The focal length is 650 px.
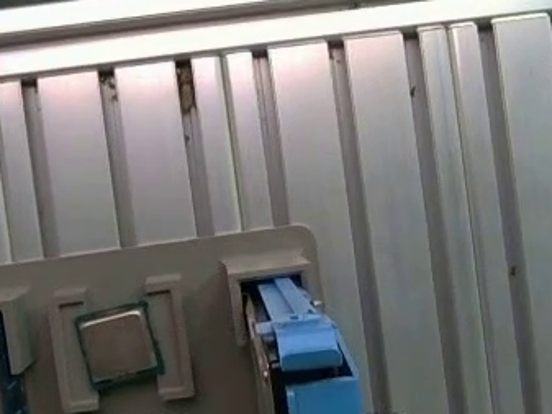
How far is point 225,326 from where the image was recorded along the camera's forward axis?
12.94 inches

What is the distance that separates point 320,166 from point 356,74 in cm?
5.2

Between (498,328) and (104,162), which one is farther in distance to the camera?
(498,328)

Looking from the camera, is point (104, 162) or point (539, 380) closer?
point (104, 162)

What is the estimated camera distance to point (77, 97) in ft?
1.08

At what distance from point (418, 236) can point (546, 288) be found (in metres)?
0.07

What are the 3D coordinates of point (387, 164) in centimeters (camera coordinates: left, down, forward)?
(-5.8, -2.2, 34.4)

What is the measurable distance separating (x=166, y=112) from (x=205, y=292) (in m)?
0.09

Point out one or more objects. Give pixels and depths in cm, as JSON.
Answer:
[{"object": "chip", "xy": [113, 349], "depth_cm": 31.2}, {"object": "disk", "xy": [305, 382], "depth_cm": 18.1}]

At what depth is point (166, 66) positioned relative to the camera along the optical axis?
33.2 cm

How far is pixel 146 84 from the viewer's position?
1.087ft

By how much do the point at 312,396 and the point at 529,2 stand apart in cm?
26.3

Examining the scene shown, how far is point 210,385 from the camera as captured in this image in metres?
0.33

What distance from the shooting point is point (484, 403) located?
13.86 inches

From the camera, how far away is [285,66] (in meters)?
0.34

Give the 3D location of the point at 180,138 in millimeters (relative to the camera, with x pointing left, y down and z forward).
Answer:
(49, -36, 333)

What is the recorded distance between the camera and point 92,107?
32.9 centimetres
